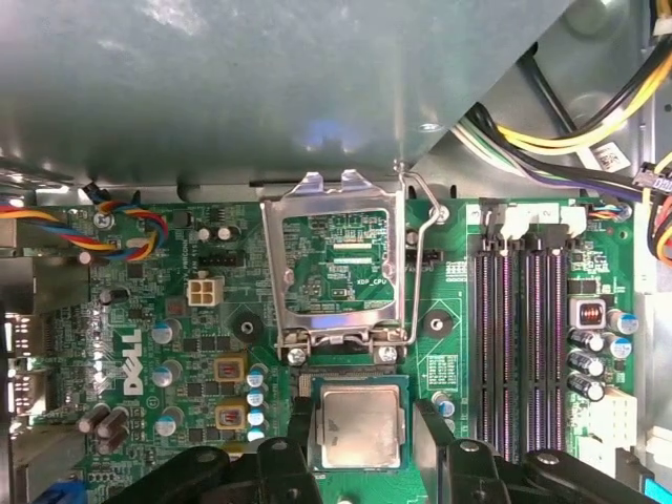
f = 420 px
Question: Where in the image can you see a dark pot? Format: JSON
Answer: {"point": null}

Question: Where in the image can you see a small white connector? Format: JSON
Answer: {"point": [204, 291]}

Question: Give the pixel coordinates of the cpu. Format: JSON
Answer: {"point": [359, 424]}

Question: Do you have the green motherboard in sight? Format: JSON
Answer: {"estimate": true}

